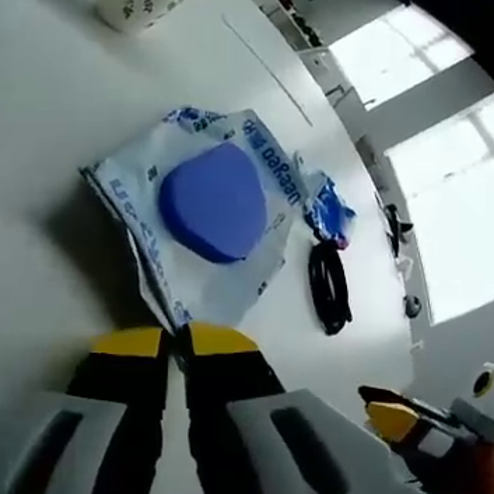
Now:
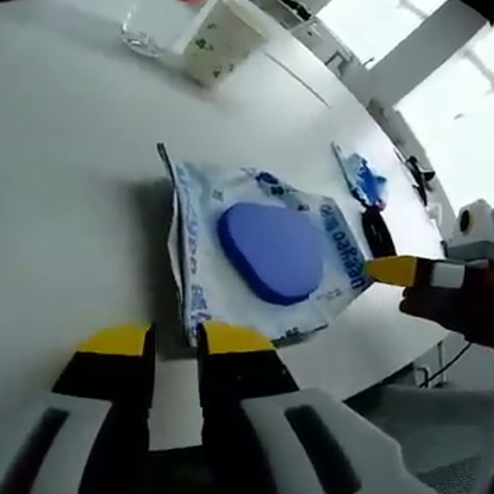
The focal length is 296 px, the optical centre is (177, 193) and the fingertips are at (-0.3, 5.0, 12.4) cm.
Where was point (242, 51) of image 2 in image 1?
out of view
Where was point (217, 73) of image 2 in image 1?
[129, 11]
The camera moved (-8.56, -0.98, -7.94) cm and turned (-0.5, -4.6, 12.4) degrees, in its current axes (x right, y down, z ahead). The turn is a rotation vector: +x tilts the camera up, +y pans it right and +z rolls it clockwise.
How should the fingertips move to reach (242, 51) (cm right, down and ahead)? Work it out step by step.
Match in image 1: out of view, so can't triangulate
Depth by eye ≈ 24.0 cm
Right of the camera ≈ 5.8 cm
Down from the camera ≈ -12.9 cm
Offset = (right, down, depth) - fingertips = (5.8, -12.9, 24.0) - (-0.3, 5.0, 12.4) = (6.1, -17.9, 11.6) cm
Between the fingers? no
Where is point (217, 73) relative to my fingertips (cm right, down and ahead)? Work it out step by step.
Match in image 1: (129, 11)
Lens distortion: too large to triangulate
Depth by eye ≈ 26.3 cm
Right of the camera ≈ 3.8 cm
Down from the camera ≈ -11.4 cm
Offset = (right, down, depth) - fingertips = (3.8, -11.4, 26.3) - (-0.3, 5.0, 12.4) = (4.1, -16.4, 13.9) cm
Between the fingers? no
